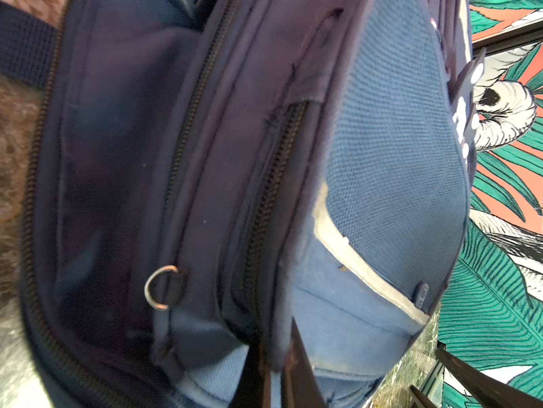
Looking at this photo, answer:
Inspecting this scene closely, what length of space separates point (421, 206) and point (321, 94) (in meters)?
0.116

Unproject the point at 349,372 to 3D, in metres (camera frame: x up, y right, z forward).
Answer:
(-0.104, 0.052, 0.152)

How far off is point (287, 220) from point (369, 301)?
3.80 inches

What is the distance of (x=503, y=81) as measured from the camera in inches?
20.98

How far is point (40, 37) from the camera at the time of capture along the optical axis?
3.59 inches

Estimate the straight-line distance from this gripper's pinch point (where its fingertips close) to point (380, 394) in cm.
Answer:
36.9

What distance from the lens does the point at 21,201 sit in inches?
3.69

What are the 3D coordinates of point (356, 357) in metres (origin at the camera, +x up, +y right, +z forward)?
(-0.093, 0.055, 0.149)

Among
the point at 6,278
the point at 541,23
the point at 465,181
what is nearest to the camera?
the point at 6,278

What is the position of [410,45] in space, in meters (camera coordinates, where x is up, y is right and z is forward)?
(0.055, 0.051, 0.082)

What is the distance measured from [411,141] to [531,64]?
71.1 cm

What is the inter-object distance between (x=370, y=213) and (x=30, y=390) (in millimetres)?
165

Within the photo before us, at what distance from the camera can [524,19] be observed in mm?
472

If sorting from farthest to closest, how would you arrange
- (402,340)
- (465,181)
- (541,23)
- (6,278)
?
(541,23), (402,340), (465,181), (6,278)

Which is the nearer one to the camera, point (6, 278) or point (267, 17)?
point (267, 17)

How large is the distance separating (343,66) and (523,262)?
73.8cm

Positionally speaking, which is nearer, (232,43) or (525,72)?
(232,43)

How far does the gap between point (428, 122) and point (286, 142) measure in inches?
3.60

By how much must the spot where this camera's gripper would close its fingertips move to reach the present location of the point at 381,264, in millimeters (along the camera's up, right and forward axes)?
(16, 62, 35)

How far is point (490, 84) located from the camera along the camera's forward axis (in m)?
0.549

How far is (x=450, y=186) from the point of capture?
6.19 inches

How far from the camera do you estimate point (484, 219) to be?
56.2 cm

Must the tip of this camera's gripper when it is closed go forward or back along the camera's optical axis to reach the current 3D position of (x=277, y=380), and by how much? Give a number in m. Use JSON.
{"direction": "back", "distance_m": 0.029}

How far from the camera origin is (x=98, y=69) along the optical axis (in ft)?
0.259

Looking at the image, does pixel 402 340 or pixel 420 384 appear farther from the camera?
pixel 420 384

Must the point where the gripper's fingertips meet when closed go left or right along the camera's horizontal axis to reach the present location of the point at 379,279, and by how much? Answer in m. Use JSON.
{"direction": "right", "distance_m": 0.062}

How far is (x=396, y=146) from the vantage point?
0.329 ft
